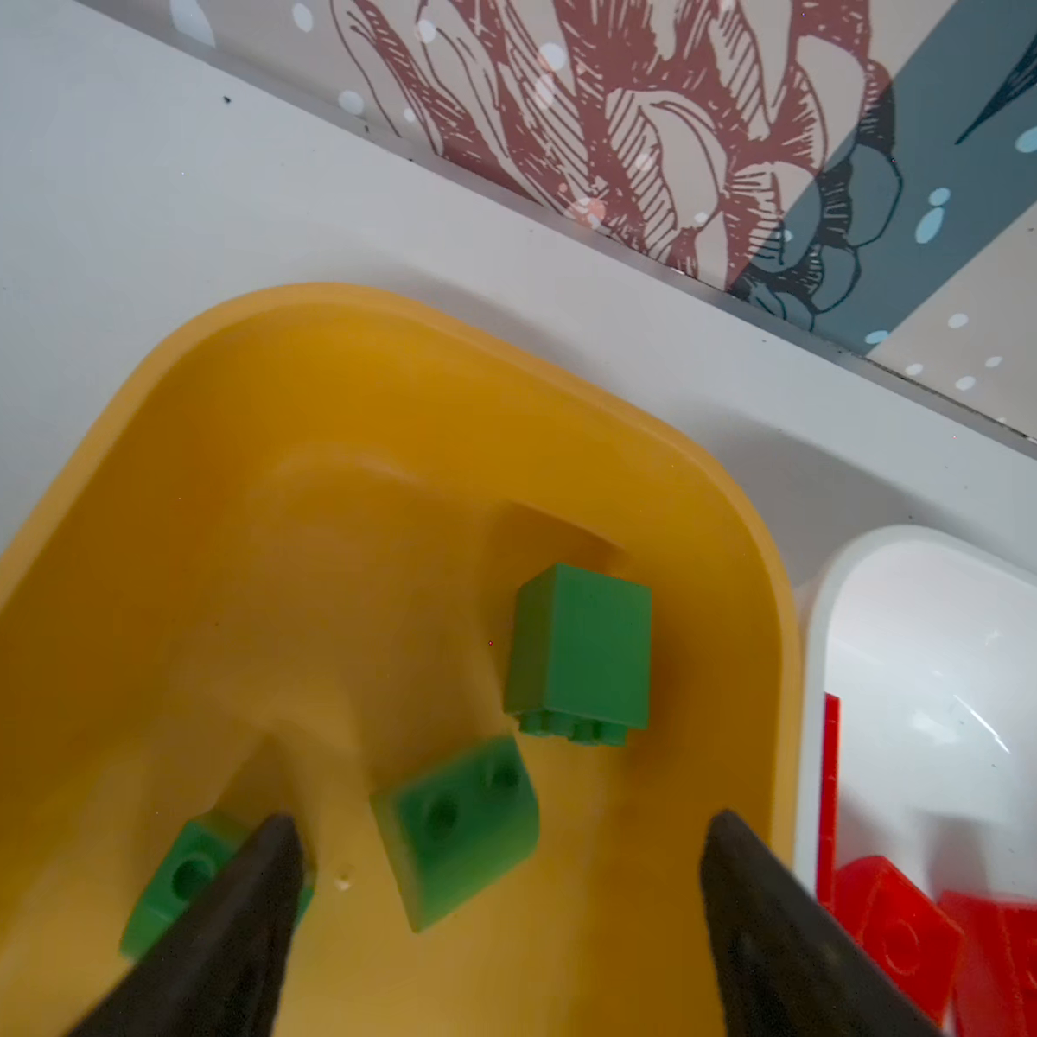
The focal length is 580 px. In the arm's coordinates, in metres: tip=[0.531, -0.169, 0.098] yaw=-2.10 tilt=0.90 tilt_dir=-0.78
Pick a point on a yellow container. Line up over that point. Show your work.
Yellow container: pixel (246, 359)
Going straight down, the gripper lands at: (431, 819)
Offset right in the image ≈ -0.053 m
Offset up in the image ≈ 0.097 m
Image right, in the arm's axes = (cos(yaw), sin(yaw)) = (cos(-2.10), sin(-2.10)) = (-0.505, -0.863)
Image up, in the arm's axes = (-sin(yaw), cos(yaw)) = (0.863, -0.505)
Move = offset right × image right + offset up × image up = -0.053 × (-0.505, -0.863) + 0.097 × (0.863, -0.505) = (0.110, -0.003) m
Target = tip + move = (0.531, -0.169) + (0.110, -0.003) = (0.641, -0.172) m
Distance to move = √(0.110² + (-0.003)²) = 0.110 m
Already lined up (within 0.02 m)? 0.110 ≥ 0.02, so no
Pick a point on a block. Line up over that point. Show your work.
Block: pixel (576, 655)
Going straight down, the gripper lands at: (431, 819)
Offset right in the image ≈ 0.037 m
Offset up in the image ≈ 0.037 m
Image right, in the arm's axes = (cos(yaw), sin(yaw)) = (cos(-2.10), sin(-2.10)) = (-0.505, -0.863)
Image up, in the arm's axes = (-sin(yaw), cos(yaw)) = (0.863, -0.505)
Move = offset right × image right + offset up × image up = 0.037 × (-0.505, -0.863) + 0.037 × (0.863, -0.505) = (0.013, -0.051) m
Target = tip + move = (0.531, -0.169) + (0.013, -0.051) = (0.544, -0.220) m
Distance to move = √(0.013² + (-0.051)²) = 0.053 m
Already lined up (within 0.02 m)? 0.053 ≥ 0.02, so no
